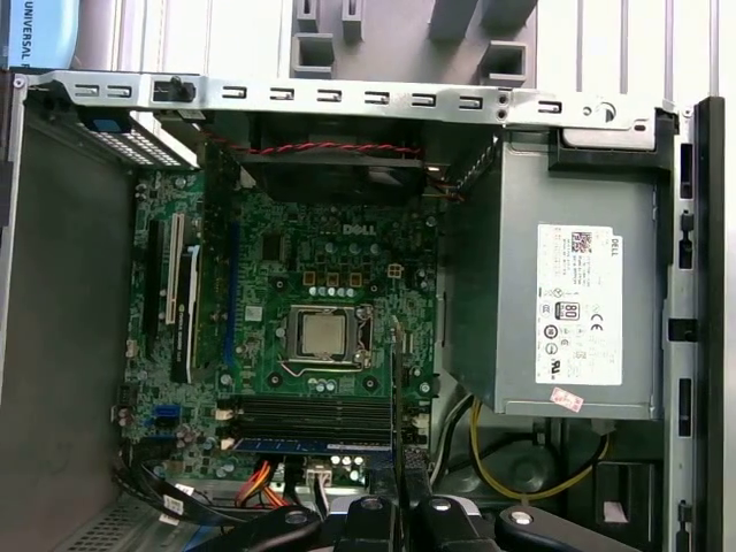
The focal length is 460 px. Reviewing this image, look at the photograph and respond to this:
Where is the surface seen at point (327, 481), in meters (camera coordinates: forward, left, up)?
(0.333, 0.028, -0.147)

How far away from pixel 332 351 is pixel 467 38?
28.2cm

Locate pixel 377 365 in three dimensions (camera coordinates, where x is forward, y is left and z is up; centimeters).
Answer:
(35.8, -1.0, -6.6)

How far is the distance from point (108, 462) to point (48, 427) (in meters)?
0.08

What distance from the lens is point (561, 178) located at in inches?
8.84

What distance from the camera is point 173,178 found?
1.194 feet

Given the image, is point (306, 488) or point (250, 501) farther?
point (306, 488)

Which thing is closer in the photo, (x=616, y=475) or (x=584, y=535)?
(x=584, y=535)

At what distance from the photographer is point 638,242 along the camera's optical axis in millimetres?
223

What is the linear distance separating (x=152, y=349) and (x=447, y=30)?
347 millimetres

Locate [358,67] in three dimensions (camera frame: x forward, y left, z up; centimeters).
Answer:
(37.7, 0.6, 17.7)

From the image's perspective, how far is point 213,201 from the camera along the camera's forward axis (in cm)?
30.4

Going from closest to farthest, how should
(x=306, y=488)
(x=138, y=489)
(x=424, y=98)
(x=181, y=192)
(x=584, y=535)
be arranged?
1. (x=584, y=535)
2. (x=424, y=98)
3. (x=138, y=489)
4. (x=306, y=488)
5. (x=181, y=192)

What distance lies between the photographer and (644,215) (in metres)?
0.22

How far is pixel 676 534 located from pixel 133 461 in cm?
31.8

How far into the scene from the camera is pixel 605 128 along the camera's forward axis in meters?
0.21

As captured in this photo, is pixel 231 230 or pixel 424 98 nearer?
pixel 424 98

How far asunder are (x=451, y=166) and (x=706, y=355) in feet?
0.57

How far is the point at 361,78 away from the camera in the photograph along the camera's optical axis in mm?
378

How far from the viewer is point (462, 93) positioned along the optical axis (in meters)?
0.21

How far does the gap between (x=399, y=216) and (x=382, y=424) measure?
16.3 cm

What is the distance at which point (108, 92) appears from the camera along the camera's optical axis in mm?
208

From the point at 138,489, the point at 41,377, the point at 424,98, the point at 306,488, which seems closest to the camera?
the point at 424,98
